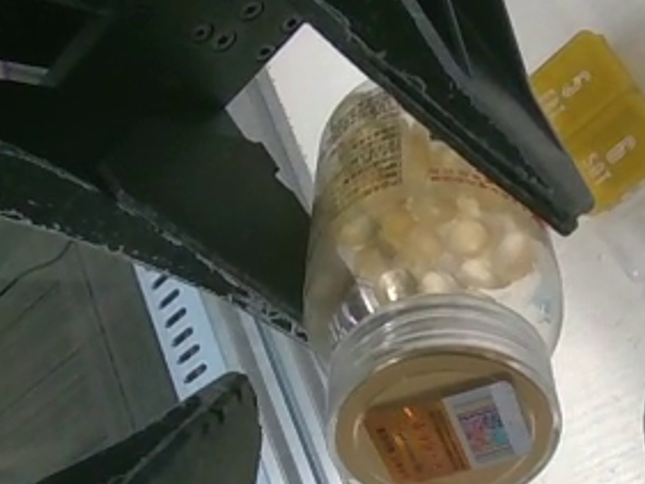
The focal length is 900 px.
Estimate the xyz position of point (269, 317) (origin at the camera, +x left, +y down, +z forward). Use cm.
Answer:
(1.0, 1.6, 19.0)

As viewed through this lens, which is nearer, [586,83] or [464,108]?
[464,108]

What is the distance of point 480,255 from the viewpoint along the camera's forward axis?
0.16m

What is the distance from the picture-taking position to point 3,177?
0.17 m

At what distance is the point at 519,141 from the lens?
6.41 inches

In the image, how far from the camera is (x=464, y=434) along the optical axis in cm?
14.3

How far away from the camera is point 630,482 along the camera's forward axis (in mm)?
309

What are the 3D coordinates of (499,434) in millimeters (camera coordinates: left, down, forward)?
(-29, 32, 143)

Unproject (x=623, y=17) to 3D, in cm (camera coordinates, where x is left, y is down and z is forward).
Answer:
(-11.2, -8.4, 32.5)

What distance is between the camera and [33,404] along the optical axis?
1.794ft

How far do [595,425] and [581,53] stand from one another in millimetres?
136

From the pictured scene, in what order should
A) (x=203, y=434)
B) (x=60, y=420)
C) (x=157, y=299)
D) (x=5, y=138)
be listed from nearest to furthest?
1. (x=203, y=434)
2. (x=5, y=138)
3. (x=157, y=299)
4. (x=60, y=420)

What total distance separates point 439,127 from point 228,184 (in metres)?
0.06

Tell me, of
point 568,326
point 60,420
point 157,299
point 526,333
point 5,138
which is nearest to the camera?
point 526,333

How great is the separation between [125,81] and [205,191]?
2.9 centimetres

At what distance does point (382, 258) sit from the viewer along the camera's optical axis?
0.526ft

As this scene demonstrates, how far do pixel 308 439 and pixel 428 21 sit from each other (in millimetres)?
286

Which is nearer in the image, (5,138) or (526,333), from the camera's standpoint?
(526,333)

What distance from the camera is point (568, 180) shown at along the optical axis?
0.560 feet

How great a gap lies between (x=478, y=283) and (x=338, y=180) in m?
0.05

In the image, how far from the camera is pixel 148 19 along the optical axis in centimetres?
18.9

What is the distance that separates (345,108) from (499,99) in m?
0.04

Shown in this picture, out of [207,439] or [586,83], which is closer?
[207,439]
